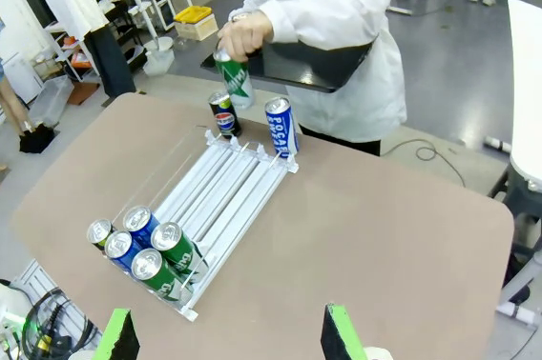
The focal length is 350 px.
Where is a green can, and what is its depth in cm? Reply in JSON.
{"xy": [170, 239], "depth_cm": 51.9}
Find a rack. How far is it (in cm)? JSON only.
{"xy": [222, 181], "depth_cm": 74.3}
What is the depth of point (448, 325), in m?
0.457
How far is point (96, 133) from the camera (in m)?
1.010
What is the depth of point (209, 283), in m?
0.619
